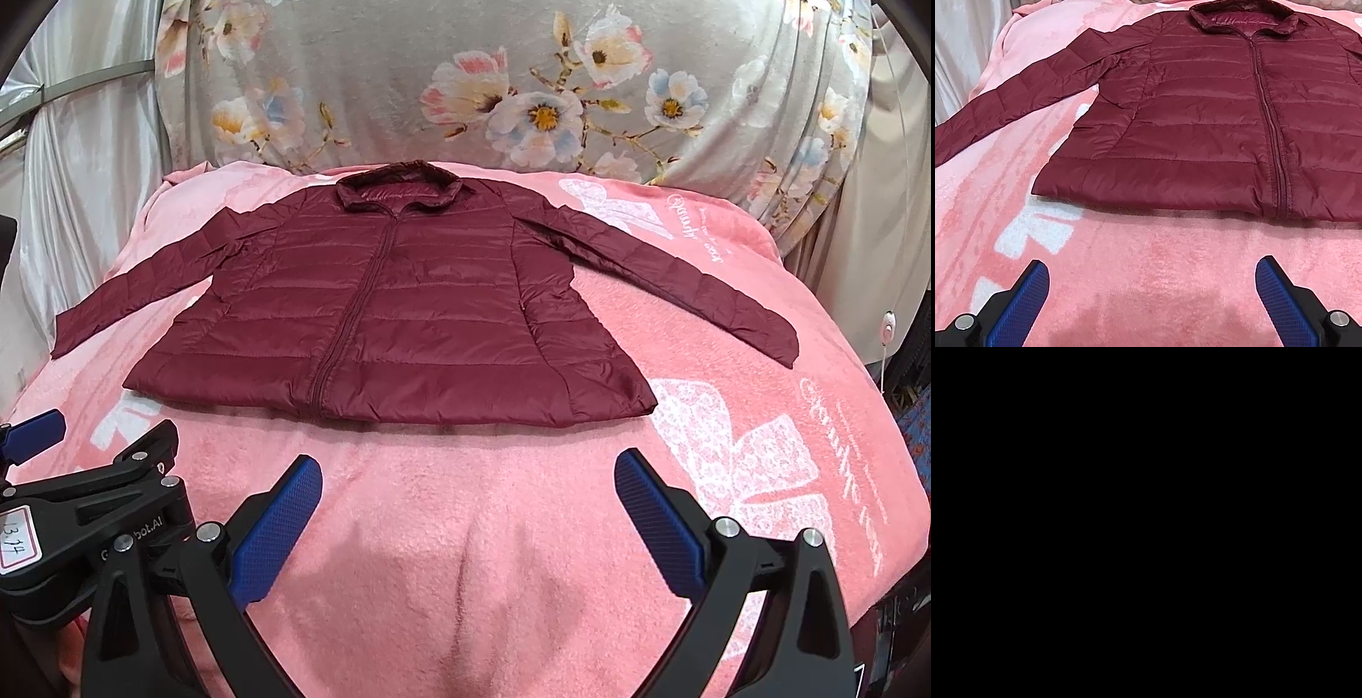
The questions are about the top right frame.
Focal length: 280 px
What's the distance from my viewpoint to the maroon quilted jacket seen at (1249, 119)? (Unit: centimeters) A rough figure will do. The depth is 30 cm.
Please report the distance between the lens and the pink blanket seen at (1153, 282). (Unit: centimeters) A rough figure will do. 22 cm or so.
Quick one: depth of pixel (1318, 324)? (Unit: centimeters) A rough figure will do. 6 cm or so.
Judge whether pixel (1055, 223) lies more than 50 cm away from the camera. No.
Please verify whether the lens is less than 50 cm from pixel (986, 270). Yes.
